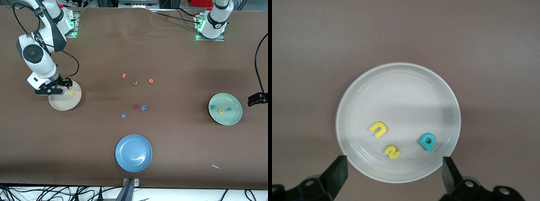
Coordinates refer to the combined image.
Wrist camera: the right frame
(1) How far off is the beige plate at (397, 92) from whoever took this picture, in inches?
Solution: Around 11 in.
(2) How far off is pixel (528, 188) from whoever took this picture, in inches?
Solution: Around 13 in.
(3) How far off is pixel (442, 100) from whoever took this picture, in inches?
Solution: Around 11 in.
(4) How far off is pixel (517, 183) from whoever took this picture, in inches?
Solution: Around 13 in.
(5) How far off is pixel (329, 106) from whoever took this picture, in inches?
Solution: Around 10 in.
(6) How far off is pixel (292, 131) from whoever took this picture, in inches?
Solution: Around 10 in.
